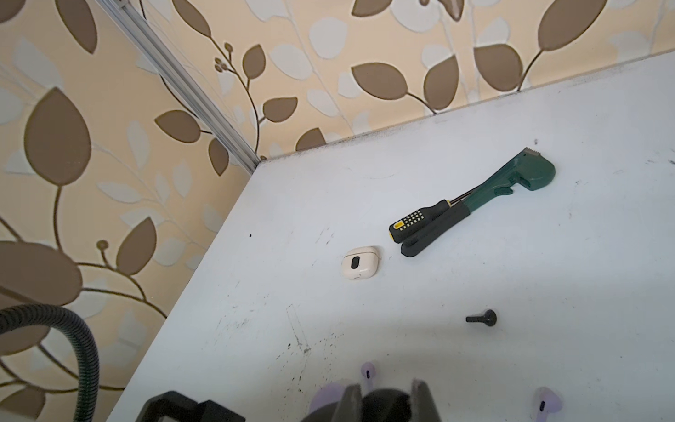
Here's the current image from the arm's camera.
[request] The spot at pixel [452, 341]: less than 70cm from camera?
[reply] yep
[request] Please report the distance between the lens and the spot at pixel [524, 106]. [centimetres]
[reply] 48.3cm
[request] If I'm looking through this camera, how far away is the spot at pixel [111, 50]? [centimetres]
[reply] 68.2cm
